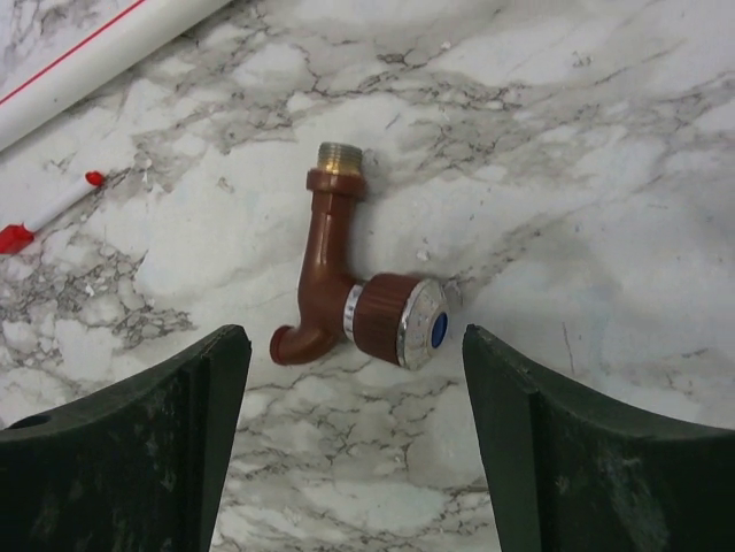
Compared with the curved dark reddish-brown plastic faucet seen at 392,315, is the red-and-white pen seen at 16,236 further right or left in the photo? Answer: left
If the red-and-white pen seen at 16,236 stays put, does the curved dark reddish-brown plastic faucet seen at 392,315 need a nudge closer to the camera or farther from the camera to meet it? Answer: farther
